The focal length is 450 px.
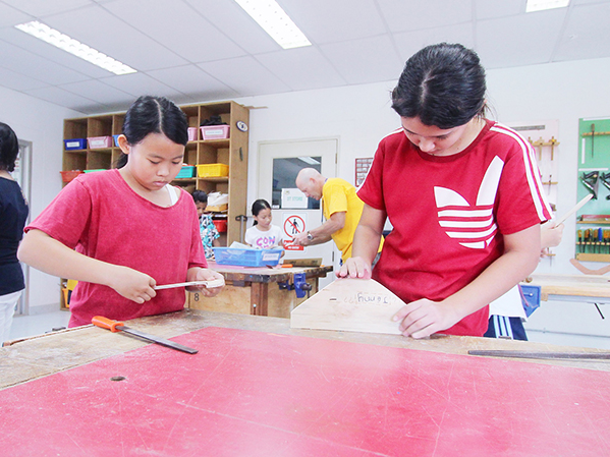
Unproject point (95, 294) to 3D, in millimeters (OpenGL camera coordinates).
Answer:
(-545, -172, -1108)

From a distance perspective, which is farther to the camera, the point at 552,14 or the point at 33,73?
the point at 33,73

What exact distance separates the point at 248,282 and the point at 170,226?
137 centimetres

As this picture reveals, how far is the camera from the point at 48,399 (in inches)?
22.0

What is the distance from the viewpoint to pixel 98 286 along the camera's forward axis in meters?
1.12

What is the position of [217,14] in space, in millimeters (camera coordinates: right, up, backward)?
(-668, 1600, -3351)

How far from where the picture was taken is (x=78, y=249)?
1.44 metres

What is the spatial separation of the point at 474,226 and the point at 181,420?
847mm

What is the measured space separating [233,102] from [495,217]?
14.0 feet

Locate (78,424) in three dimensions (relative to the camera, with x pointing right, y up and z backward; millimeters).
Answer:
(-264, -229, -492)

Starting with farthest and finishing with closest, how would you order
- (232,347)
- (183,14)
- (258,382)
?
(183,14), (232,347), (258,382)

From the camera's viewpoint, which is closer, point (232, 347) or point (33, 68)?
point (232, 347)

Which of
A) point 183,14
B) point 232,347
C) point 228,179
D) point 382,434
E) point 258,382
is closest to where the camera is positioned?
point 382,434

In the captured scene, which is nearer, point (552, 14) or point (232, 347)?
point (232, 347)

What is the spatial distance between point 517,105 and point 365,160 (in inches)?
57.9

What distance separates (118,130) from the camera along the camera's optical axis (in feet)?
18.4

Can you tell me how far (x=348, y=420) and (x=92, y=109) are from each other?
6144mm

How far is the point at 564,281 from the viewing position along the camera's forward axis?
9.68ft

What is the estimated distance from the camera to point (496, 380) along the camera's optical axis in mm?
741

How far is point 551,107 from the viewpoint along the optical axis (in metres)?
4.28

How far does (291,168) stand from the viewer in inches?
200

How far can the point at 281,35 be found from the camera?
374cm

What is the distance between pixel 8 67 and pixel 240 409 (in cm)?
507
